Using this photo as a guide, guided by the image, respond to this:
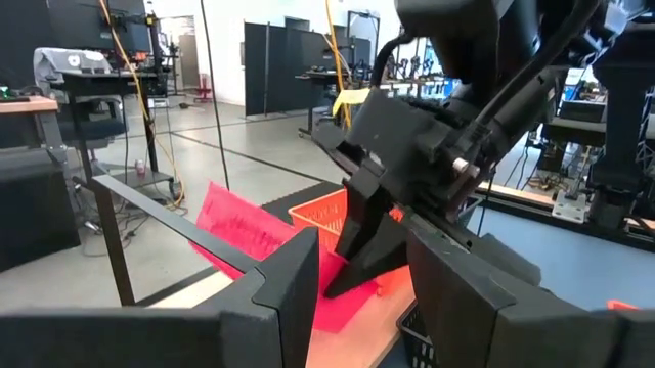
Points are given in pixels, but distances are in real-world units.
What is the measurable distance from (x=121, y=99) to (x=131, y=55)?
0.432 m

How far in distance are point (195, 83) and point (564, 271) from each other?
536.1 centimetres

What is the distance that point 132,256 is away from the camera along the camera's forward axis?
184.2cm

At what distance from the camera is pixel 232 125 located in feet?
16.656

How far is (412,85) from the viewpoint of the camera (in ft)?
15.339

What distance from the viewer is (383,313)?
31.8cm

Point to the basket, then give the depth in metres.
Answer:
(325, 212), 0.444 metres

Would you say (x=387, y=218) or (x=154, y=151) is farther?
(x=154, y=151)

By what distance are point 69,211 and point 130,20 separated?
1.308 metres

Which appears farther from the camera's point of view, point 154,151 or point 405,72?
point 405,72

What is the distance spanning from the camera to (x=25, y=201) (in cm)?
166.9

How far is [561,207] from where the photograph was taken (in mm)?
662

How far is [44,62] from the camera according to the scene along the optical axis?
224.0cm

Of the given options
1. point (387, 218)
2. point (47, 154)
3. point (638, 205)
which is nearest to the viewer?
point (387, 218)

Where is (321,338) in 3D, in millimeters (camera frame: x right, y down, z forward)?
(-7, 131, 285)

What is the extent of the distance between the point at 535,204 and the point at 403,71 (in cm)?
427.6

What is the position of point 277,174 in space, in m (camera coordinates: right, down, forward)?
(-0.498, -0.123, 3.160)

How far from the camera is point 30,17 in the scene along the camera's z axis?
2236 mm
